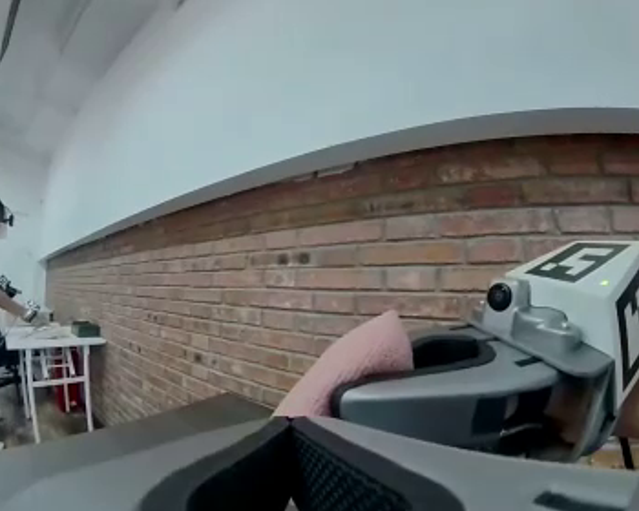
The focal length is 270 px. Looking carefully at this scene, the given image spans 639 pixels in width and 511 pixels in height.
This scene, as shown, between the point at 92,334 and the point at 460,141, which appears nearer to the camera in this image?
the point at 460,141

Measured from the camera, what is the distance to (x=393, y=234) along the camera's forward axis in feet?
2.10

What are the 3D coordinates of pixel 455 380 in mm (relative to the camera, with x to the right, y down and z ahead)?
(62, 54, 111)

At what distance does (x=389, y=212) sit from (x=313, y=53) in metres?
0.48

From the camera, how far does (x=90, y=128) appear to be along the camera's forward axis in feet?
5.92

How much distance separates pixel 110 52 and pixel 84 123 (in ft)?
2.35

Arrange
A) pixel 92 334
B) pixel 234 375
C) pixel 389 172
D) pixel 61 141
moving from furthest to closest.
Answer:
1. pixel 61 141
2. pixel 92 334
3. pixel 234 375
4. pixel 389 172

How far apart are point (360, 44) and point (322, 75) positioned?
0.12 m

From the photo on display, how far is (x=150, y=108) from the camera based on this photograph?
1.15m

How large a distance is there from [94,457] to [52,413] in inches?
92.43

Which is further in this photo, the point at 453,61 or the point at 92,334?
the point at 92,334

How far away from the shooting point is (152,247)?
46.14 inches

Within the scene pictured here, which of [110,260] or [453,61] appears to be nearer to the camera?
[453,61]

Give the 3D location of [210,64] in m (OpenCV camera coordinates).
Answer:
(-0.397, -0.753, 0.915)

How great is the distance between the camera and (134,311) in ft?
4.01

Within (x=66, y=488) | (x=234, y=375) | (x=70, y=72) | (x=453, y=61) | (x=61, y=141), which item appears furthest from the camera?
(x=61, y=141)

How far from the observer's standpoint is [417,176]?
0.63 metres

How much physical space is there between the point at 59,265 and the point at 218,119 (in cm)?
311.3

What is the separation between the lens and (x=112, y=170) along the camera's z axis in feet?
4.29

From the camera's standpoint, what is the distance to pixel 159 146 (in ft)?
3.35

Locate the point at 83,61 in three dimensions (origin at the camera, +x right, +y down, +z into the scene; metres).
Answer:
(-2.151, -1.945, 1.785)

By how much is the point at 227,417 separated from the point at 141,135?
1317mm

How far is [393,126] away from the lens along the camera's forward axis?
0.54 m
